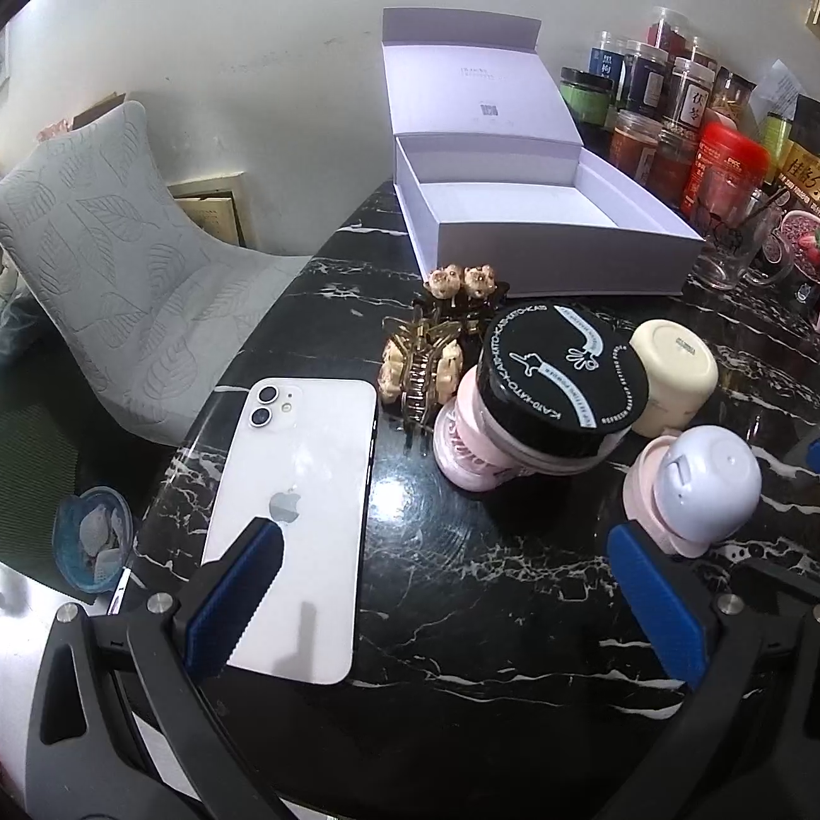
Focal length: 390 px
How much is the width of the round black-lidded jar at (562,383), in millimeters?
62

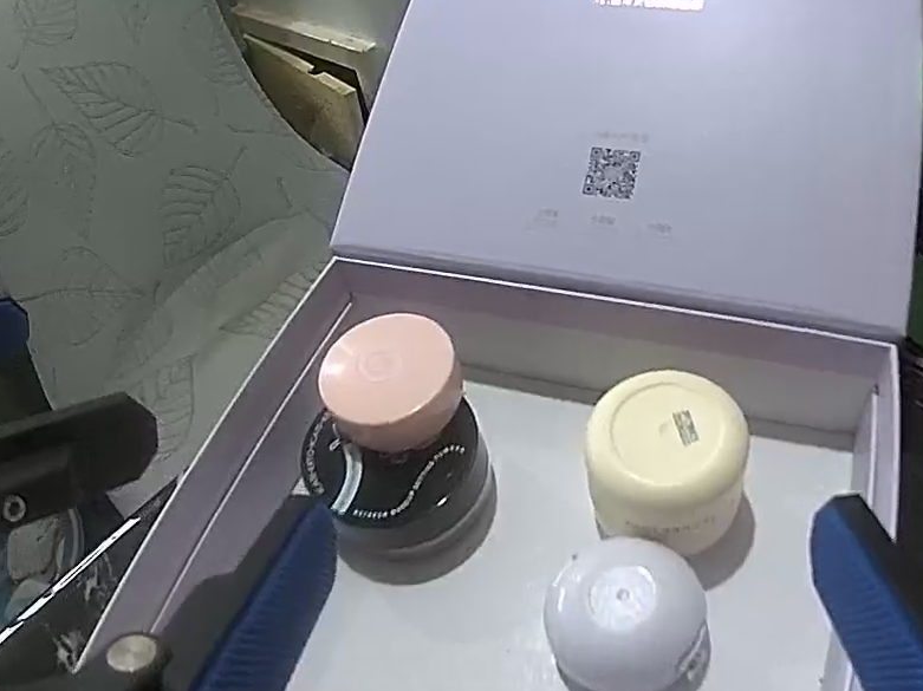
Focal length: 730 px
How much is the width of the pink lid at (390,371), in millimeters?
50

